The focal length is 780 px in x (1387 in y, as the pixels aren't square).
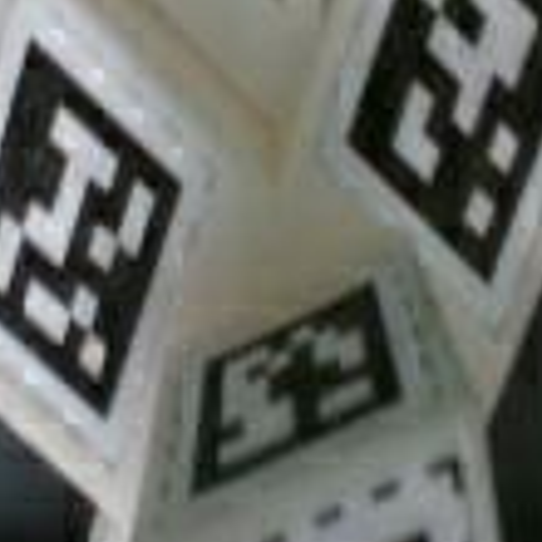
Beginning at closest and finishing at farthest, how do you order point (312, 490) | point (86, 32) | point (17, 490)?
point (312, 490)
point (86, 32)
point (17, 490)

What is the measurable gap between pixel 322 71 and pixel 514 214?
2.5 centimetres

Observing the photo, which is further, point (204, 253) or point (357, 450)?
point (204, 253)

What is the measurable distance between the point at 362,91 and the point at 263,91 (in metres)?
0.01

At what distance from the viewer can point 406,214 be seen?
0.298 ft

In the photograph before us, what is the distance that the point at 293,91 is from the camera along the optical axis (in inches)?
3.78

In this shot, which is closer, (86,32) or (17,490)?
(86,32)

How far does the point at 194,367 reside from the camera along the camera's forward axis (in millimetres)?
88

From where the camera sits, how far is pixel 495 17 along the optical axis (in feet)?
0.29

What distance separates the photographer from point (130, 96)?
0.291 ft

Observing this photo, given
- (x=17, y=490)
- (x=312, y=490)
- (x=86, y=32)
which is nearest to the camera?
(x=312, y=490)

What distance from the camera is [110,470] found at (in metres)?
0.10

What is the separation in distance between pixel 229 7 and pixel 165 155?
0.01 metres

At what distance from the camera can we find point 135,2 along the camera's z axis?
0.306ft

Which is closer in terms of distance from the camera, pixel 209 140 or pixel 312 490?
pixel 312 490

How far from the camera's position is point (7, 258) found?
92 mm

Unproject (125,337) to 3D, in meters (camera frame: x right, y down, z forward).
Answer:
(-0.017, 0.004, 0.093)

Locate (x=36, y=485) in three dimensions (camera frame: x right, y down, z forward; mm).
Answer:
(-58, 30, 195)

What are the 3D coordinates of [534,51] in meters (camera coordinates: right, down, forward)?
(0.030, -0.014, 0.088)

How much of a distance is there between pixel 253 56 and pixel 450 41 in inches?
0.94

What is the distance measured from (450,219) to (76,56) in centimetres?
4.4

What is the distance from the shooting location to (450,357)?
7.0cm
